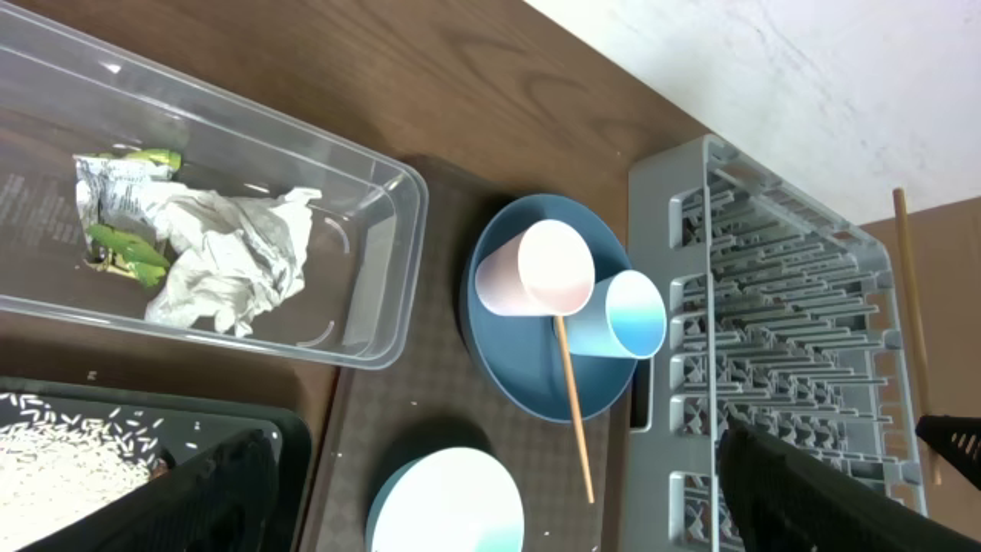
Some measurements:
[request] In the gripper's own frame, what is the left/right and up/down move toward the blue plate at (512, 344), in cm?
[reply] Move 1.7 cm right and 18.4 cm down.
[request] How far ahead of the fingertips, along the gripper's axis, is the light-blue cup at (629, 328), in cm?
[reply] Around 31.3 cm to go.
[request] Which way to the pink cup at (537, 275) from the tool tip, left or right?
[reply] From what I can see, right.
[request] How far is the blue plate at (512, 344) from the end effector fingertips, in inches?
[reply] About 14.3 in.
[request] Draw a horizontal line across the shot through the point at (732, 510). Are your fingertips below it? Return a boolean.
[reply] False.
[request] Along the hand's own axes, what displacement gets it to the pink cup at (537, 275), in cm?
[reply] Shift 3.3 cm right, 9.6 cm down and 27.6 cm forward.
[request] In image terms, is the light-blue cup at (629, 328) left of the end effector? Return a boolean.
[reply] false
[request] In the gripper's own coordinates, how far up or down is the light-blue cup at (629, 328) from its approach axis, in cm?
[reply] The gripper should go 16.7 cm down.
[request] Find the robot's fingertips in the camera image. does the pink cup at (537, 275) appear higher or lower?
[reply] In the camera image, the pink cup at (537, 275) appears higher than the robot's fingertips.
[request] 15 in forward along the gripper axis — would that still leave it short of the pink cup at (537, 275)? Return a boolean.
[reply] false
